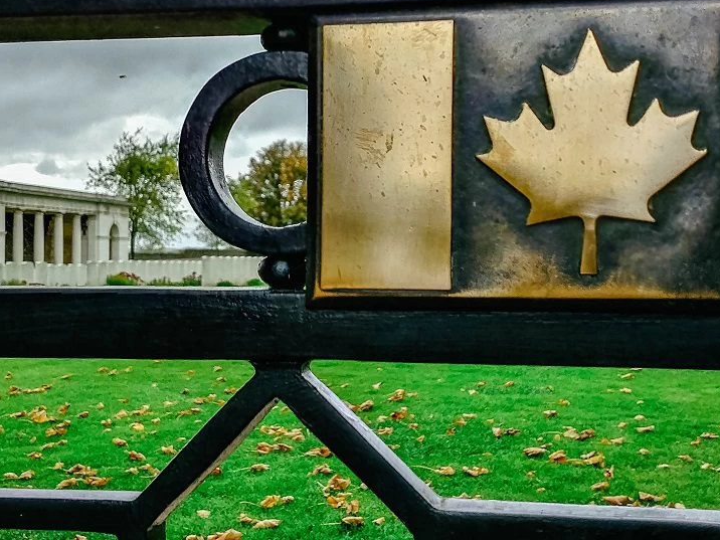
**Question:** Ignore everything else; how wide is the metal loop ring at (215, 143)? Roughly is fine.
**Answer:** The metal loop ring at (215, 143): about 0.11 m.

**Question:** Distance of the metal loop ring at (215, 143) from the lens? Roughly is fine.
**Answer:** I'd say 0.57 m.

